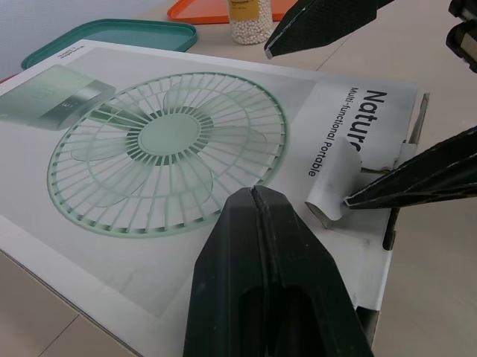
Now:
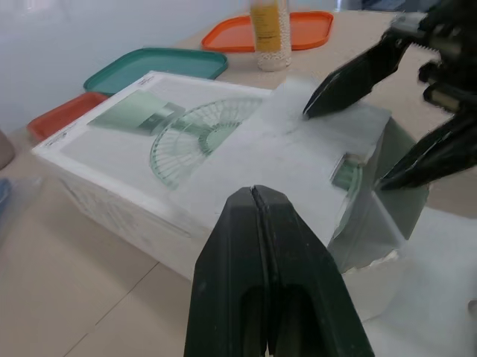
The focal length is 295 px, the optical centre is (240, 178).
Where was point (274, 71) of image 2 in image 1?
[252, 45]
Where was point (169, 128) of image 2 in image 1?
[88, 117]
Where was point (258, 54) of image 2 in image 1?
[233, 24]
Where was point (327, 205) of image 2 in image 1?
hidden
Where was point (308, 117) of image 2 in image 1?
moved
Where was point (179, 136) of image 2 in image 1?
[99, 130]
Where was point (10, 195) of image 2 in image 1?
out of view
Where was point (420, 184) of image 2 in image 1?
moved
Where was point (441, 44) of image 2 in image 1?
out of view
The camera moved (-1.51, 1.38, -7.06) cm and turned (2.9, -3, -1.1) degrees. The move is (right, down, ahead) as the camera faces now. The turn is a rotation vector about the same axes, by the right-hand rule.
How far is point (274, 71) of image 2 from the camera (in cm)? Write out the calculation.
Match in image 1: (252, 45)
Lens distortion: small
Corrected for the turn = (252, 45) rotated by (-2.9, 3, 1.1) degrees = (269, 63)
Parallax in y = 63 - 71 = -8 px, too small to triangulate
Depth by eye ≈ 45.8 cm
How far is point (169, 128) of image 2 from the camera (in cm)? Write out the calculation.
Match in image 1: (88, 117)
Lens distortion: small
Corrected for the turn = (88, 117) rotated by (-2.9, 3, 1.1) degrees = (109, 131)
Parallax in x = 109 - 169 = -60 px
Pixels from centre = 109 - 240 = -131 px
Depth = (focal length × move right - pixels from centre × move ahead) / parallax = (295 × (-1.51) - (-131) × (-7.06)) / (-60) = (-445.45 - 924.86) / (-60) = -1370.31 / (-60) = 22.8 cm
